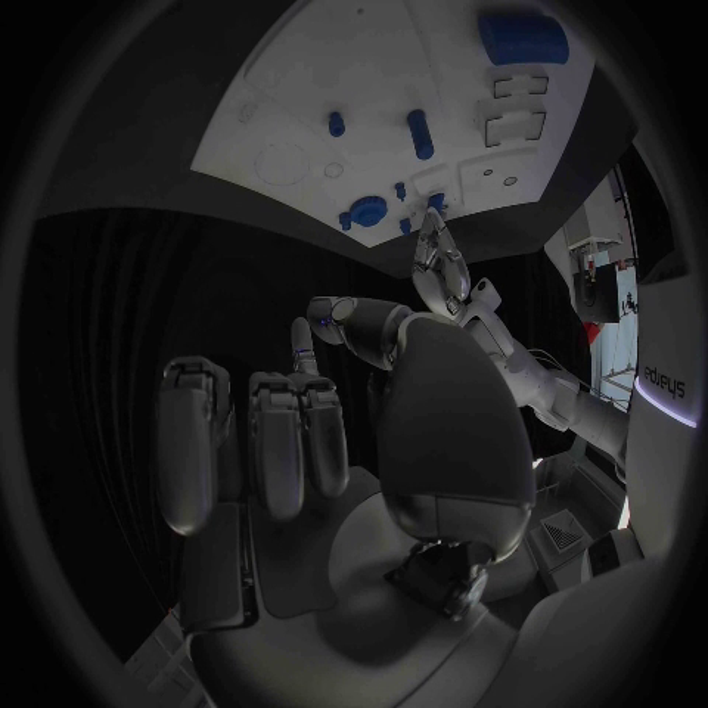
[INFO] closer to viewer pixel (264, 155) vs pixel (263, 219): Pixel (264, 155).
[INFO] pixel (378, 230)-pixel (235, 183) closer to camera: Pixel (235, 183).
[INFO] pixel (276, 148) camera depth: 6.0 inches.
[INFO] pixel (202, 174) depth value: 6.0 inches.
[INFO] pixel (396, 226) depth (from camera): 14.3 inches.
